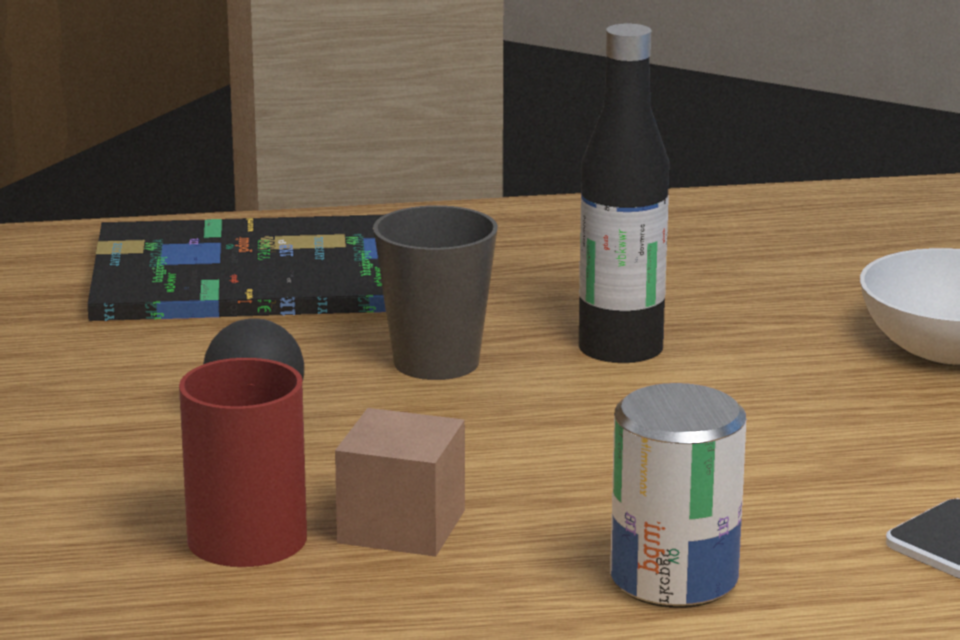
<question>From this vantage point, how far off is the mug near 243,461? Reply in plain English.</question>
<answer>Roughly 1.40 m.</answer>
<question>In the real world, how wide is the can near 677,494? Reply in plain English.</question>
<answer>Around 0.07 m, I'd say.</answer>
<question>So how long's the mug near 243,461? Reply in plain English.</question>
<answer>About 0.12 m.</answer>
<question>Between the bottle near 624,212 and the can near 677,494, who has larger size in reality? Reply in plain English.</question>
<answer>the bottle</answer>
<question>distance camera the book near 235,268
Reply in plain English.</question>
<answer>It's roughly 1.82 m from the lens.</answer>
